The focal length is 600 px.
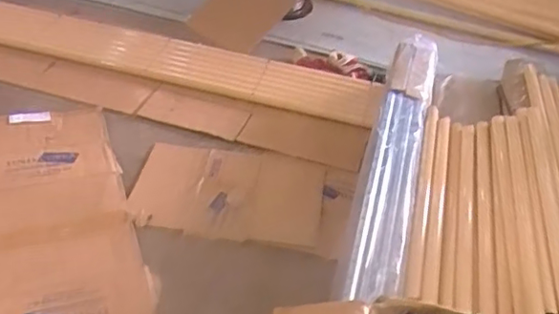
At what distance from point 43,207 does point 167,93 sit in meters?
0.47

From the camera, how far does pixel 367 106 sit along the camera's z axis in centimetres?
158.8

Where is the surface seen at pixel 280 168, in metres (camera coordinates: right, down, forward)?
(0.002, 0.026, 1.364)

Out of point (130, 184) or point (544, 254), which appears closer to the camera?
point (544, 254)

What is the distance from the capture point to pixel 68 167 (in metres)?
1.30

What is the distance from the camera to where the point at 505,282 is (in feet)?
3.39

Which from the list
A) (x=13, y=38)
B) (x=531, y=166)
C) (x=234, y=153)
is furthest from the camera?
(x=13, y=38)

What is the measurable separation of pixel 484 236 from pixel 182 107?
2.580ft

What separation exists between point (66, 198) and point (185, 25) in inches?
31.37

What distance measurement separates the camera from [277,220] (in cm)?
128.7

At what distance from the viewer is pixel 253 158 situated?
1405 millimetres

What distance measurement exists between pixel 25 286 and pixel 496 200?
912mm

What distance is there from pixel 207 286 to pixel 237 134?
49.4 centimetres

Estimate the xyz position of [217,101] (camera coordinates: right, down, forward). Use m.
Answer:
(-0.159, -0.142, 1.544)

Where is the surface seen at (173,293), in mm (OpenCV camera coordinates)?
(-188, 243, 1071)

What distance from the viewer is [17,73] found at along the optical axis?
1.53 metres

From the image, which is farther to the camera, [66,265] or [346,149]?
[346,149]

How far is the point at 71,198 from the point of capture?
123.8cm

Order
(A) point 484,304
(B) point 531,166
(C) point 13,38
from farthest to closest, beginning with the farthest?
(C) point 13,38
(B) point 531,166
(A) point 484,304

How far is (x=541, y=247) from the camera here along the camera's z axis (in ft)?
3.57

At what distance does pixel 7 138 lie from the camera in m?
1.34

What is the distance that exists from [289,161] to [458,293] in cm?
51.1

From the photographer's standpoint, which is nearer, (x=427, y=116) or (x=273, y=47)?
(x=427, y=116)
